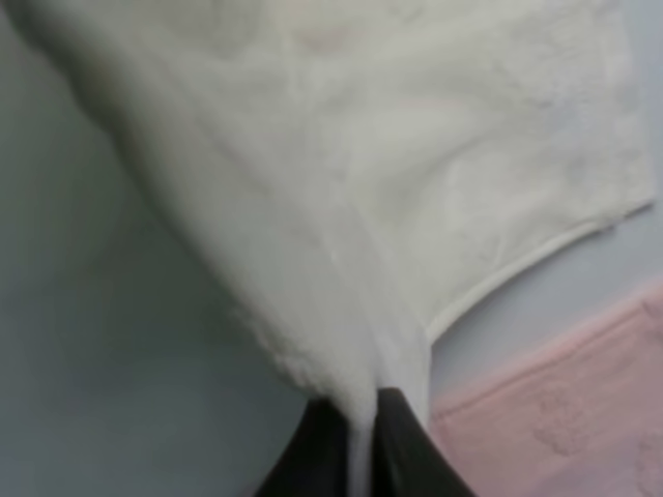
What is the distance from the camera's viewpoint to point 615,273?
0.274 meters

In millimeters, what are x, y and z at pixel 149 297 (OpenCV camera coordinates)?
(-62, 16, 212)

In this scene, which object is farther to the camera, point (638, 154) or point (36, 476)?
point (638, 154)

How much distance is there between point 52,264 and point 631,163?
226 mm

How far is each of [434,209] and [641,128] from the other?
0.100 m

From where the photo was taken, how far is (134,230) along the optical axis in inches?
8.12

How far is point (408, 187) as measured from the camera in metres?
0.235

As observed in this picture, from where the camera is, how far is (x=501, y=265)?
0.822 feet

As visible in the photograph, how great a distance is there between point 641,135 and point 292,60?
0.152 meters

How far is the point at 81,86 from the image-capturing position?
0.635 ft

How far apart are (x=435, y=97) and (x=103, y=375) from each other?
0.152 meters

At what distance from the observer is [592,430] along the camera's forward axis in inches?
11.30

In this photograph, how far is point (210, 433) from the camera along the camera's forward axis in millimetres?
228

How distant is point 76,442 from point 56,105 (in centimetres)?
11.1

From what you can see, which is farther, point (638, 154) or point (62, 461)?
point (638, 154)

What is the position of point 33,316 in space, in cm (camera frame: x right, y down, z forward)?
(-9.6, 2.1, 20.3)

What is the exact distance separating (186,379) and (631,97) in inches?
8.16

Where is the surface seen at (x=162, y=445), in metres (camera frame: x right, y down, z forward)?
(-0.061, 0.069, 0.224)

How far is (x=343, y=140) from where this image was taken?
22.4 centimetres

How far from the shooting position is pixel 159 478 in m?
0.225
